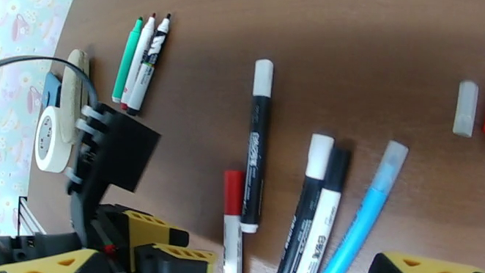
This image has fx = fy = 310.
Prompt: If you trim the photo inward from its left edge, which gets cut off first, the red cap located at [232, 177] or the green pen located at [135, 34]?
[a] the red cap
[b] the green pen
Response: [b] the green pen

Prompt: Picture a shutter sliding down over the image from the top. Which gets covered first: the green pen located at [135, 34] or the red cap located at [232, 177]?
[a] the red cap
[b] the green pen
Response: [b] the green pen

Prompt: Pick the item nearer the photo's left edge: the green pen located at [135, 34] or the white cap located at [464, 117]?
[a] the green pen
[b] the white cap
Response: [a] the green pen

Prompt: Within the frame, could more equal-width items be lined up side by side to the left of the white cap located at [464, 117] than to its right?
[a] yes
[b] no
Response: [a] yes

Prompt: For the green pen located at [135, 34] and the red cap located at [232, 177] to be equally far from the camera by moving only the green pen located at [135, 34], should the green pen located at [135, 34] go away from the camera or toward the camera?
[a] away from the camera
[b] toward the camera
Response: [b] toward the camera

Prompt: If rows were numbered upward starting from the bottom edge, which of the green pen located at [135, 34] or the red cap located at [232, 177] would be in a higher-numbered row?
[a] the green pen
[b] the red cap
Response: [a] the green pen

